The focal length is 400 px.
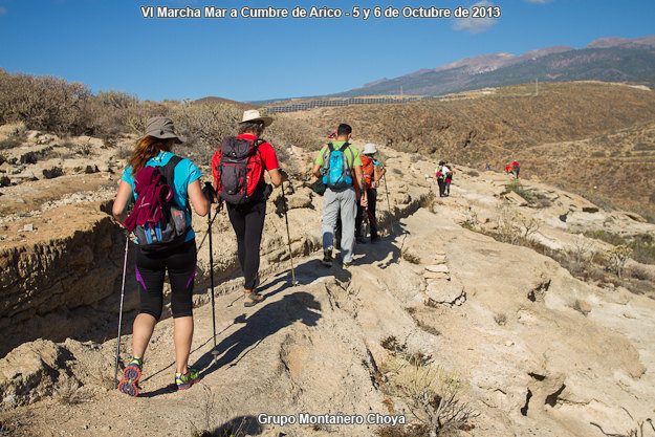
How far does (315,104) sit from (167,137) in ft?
164

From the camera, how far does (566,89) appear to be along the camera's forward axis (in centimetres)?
7288

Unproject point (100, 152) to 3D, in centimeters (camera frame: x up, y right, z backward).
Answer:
(125, -431, -756)

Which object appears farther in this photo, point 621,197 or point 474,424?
point 621,197

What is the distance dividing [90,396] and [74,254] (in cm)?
183

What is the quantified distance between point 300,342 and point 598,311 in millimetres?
6609

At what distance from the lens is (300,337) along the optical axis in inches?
156

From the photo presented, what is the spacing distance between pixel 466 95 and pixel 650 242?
63.9m

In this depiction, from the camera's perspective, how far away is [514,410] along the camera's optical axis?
4535 millimetres

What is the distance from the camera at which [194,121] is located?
377 inches

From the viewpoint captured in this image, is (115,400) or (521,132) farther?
(521,132)

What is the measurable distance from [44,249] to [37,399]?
1.60 metres

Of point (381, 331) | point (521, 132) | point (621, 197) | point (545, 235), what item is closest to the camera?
point (381, 331)

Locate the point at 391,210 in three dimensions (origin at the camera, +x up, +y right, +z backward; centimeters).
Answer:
(20, 155, -970)

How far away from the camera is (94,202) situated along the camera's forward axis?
511 centimetres

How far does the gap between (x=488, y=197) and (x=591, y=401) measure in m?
12.8

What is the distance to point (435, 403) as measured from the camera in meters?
3.84

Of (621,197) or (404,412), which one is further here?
(621,197)

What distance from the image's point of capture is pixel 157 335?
3.86 meters

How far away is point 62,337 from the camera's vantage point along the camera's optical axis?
12.9ft

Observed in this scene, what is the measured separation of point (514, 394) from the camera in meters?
4.71

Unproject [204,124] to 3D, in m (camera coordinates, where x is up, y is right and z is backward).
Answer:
(2.25, -2.93, -9.53)

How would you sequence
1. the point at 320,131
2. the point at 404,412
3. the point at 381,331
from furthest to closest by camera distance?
the point at 320,131 > the point at 381,331 > the point at 404,412
